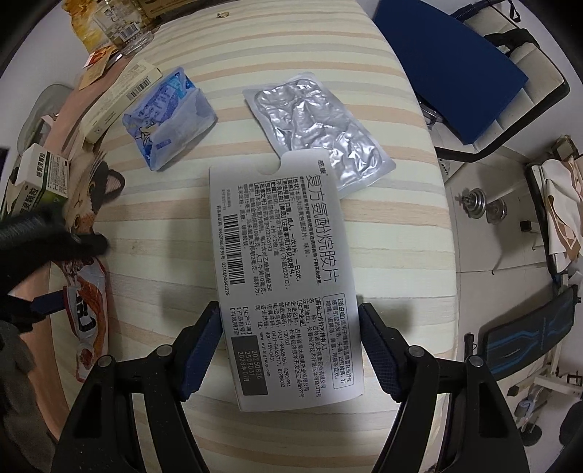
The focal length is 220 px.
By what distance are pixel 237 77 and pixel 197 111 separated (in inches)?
2.91

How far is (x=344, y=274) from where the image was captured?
104 millimetres

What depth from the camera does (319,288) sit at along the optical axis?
10.3 cm

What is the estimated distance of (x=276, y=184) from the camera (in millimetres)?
110

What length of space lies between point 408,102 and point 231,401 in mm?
273

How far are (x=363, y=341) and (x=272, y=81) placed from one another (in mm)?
209

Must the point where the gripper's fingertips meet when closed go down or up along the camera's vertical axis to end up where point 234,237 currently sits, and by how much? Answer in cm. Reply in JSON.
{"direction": "up", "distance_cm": 4.1}

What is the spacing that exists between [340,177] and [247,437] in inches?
7.65

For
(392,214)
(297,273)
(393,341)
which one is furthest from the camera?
(392,214)

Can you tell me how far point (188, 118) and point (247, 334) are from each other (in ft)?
0.477

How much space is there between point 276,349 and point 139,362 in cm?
6.2

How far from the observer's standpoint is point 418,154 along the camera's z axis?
13.9 centimetres

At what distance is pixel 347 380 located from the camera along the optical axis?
9.6cm

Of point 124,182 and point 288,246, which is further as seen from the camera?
point 124,182

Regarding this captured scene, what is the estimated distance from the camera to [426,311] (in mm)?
122

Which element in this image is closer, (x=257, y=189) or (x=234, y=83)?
(x=257, y=189)

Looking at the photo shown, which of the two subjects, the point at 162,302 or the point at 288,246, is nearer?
the point at 288,246

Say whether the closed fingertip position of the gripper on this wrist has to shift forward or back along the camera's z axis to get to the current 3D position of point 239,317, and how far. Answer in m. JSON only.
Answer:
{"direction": "back", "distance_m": 0.029}

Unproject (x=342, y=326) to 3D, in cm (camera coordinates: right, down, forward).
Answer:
(2.5, 3.8, 10.1)

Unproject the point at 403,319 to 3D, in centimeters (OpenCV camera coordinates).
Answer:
(7.1, 4.5, 12.3)

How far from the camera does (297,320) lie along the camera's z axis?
3.94 inches

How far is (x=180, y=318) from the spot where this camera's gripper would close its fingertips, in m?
0.077

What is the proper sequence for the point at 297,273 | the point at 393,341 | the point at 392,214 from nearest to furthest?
1. the point at 393,341
2. the point at 297,273
3. the point at 392,214

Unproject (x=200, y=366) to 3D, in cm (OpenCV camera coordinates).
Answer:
(-3.6, 4.9, 7.7)

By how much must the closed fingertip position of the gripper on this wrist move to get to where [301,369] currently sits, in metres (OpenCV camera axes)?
(0.004, 0.021, -0.033)

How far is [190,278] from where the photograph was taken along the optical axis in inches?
5.45

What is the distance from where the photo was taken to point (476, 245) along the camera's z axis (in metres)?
0.847
